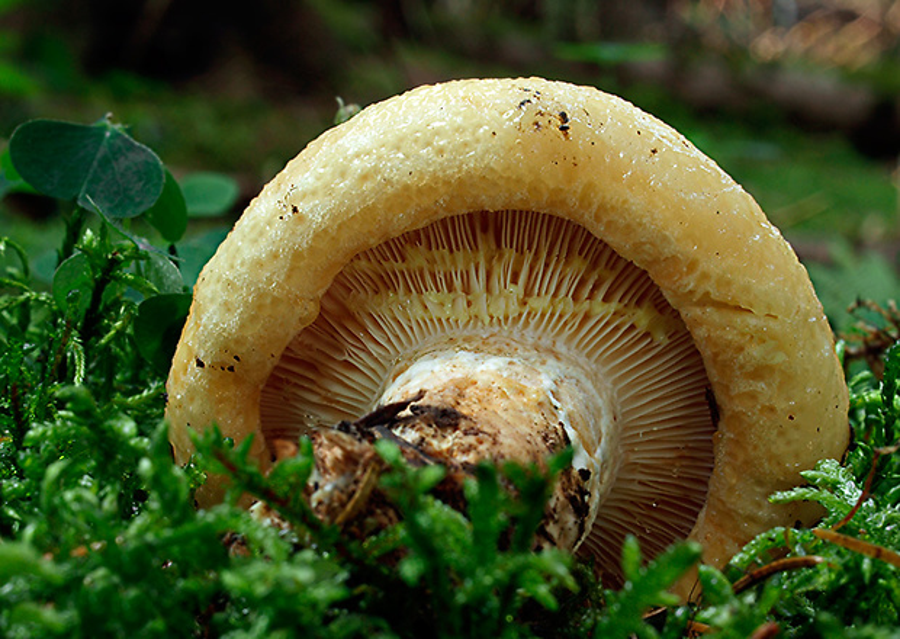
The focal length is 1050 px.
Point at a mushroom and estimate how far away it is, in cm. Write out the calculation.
Location: (527, 311)
Opposite edges: (225, 247), (841, 381)
Size in pixels = sqrt((841 - 225)^2 + (381 - 247)^2) = 630 px
Real size: about 7.8 cm
Depth = focal length * real size / size in pixels = 1050 * 7.8 / 630 = 13.0 cm
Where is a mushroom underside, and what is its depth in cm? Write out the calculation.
Location: (514, 368)
Opposite edges: (322, 298), (710, 437)
Size in pixels = sqrt((710 - 322)^2 + (437 - 298)^2) = 412 px
Real size: about 5.5 cm
Depth = focal length * real size / size in pixels = 1050 * 5.5 / 412 = 14.0 cm
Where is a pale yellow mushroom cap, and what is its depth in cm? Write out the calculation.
Location: (562, 183)
Opposite edges: (248, 212), (829, 328)
Size in pixels = sqrt((829 - 248)^2 + (328 - 212)^2) = 592 px
Real size: about 7.1 cm
Depth = focal length * real size / size in pixels = 1050 * 7.1 / 592 = 12.6 cm
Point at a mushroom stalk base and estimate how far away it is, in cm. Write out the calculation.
Location: (484, 429)
Opposite edges: (315, 437), (608, 429)
Size in pixels = sqrt((608 - 315)^2 + (437 - 429)^2) = 293 px
Real size: about 3.5 cm
Depth = focal length * real size / size in pixels = 1050 * 3.5 / 293 = 12.5 cm
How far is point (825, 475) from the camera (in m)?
0.13
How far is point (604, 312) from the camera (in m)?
0.14
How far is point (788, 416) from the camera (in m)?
0.13
